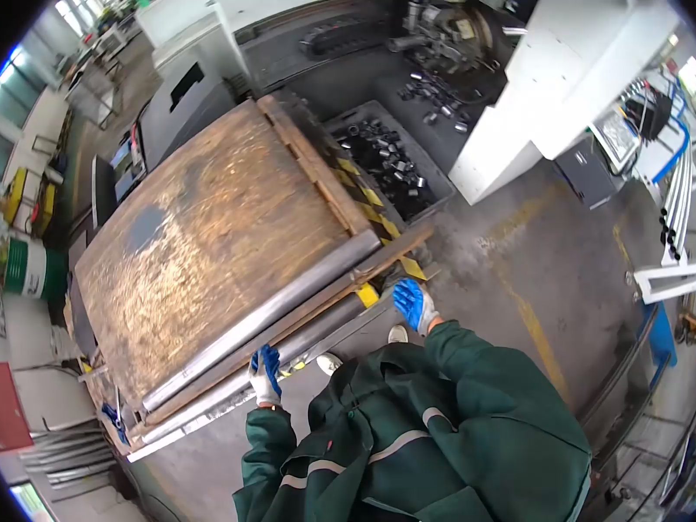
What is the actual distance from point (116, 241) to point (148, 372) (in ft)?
1.680

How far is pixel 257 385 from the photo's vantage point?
0.514 metres

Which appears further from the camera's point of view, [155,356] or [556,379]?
[556,379]

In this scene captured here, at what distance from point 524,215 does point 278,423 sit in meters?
1.735

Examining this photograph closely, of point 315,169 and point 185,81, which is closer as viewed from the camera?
point 315,169

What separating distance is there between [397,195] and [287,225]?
869mm

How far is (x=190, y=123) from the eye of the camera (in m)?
0.909

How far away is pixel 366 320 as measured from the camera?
820 millimetres

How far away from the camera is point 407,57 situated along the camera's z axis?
1.158 m

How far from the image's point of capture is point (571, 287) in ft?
4.386

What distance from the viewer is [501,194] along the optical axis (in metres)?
1.425

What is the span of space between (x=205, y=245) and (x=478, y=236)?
1408 millimetres

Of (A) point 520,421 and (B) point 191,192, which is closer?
(A) point 520,421

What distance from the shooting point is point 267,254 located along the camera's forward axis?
771 mm

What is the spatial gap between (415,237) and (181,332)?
809 mm

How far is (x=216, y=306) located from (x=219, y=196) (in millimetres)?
352

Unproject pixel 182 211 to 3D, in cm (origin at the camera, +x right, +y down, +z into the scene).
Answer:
(-57.1, -17.4, 78.4)

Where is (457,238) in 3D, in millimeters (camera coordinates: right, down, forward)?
(628, -136, 1447)

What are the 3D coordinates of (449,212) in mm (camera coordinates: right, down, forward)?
(610, -299, 1515)

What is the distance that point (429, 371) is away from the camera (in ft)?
1.688

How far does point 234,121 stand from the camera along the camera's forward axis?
2.681 feet

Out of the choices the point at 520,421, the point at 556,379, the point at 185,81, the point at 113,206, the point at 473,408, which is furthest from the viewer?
the point at 556,379

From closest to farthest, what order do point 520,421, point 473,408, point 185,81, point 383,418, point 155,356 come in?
point 520,421, point 473,408, point 383,418, point 155,356, point 185,81
